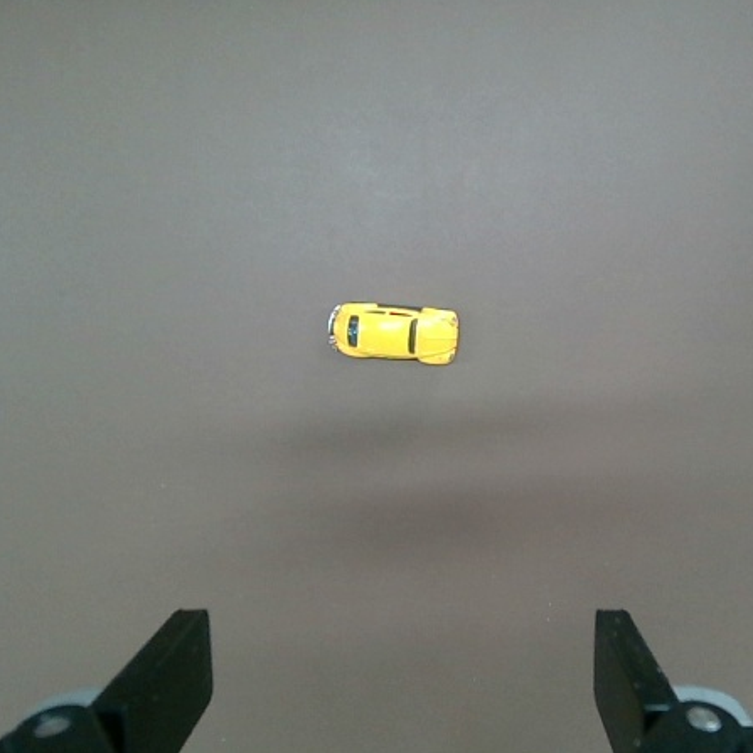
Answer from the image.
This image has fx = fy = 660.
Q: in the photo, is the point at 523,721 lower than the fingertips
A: yes
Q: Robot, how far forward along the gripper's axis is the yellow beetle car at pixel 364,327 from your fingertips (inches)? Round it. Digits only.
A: 15
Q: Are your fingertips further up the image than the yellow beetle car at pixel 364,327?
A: no
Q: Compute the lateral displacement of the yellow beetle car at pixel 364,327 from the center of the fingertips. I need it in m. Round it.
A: 0.06 left
